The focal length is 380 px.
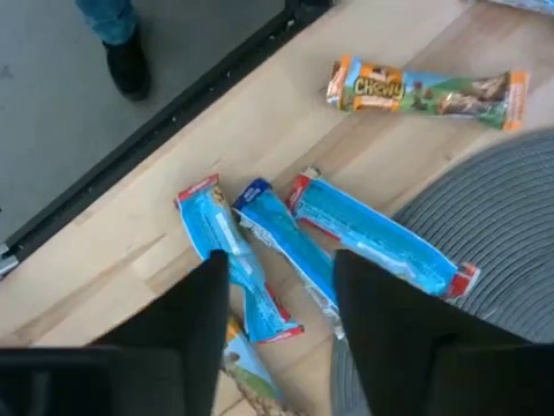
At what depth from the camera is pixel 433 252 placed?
9.87 inches

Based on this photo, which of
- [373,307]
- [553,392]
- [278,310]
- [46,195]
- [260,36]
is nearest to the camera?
[553,392]

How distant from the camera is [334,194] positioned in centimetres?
25.7

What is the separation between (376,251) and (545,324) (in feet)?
0.448

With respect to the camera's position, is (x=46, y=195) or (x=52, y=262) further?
(x=46, y=195)

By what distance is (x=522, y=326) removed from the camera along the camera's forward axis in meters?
0.275

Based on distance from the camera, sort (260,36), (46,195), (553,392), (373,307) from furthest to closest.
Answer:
(46,195), (260,36), (373,307), (553,392)

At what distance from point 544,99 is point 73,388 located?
1.098ft

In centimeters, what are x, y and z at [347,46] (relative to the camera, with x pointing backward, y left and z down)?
(-27.3, -5.1, -11.6)

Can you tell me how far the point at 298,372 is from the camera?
0.894ft

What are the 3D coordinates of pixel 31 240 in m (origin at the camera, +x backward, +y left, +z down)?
(-0.267, 0.182, 0.024)

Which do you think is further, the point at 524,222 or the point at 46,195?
the point at 46,195

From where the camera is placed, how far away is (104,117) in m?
1.107

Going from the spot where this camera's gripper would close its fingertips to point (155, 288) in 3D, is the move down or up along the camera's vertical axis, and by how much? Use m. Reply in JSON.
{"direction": "down", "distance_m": 0.041}

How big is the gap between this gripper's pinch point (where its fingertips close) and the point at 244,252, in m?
0.141

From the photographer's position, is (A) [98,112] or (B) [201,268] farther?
(A) [98,112]

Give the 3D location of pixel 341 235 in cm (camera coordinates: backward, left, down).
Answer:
(-25.4, -4.2, 1.8)

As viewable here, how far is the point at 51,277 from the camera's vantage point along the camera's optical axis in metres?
0.268

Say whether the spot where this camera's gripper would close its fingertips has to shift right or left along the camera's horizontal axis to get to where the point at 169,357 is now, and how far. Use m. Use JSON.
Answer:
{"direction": "left", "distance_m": 0.019}

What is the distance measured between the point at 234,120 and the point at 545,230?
23.4cm

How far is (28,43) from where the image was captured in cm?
109.8

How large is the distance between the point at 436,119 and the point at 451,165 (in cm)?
3.5

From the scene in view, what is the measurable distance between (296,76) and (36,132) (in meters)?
1.125

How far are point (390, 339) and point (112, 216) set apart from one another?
0.241 metres

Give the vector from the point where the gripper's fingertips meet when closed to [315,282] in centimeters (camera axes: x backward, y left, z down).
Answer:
(-13.4, -2.1, 3.0)

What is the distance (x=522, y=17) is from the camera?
0.908 feet

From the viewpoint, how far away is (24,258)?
267mm
